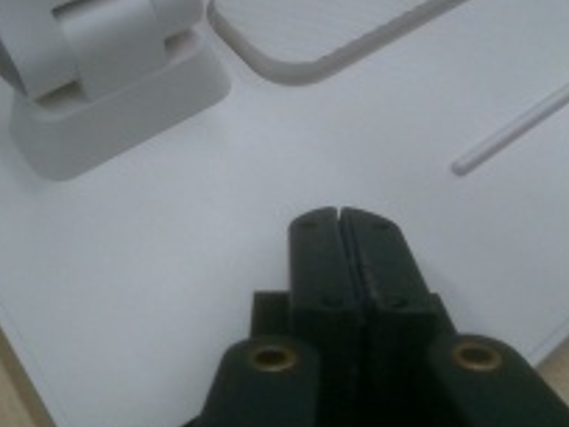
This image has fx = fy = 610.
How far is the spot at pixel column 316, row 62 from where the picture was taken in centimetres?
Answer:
13.9
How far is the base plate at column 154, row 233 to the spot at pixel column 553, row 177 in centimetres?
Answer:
8.6
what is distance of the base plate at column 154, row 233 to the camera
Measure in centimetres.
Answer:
12.0
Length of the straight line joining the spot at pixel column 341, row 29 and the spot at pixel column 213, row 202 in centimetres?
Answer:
5.5
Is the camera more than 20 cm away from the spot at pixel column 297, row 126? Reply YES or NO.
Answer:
NO.
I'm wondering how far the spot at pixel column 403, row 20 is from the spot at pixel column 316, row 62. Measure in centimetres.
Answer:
2.7
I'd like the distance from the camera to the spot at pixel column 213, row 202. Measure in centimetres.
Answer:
12.4
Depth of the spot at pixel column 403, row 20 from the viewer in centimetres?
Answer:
14.9
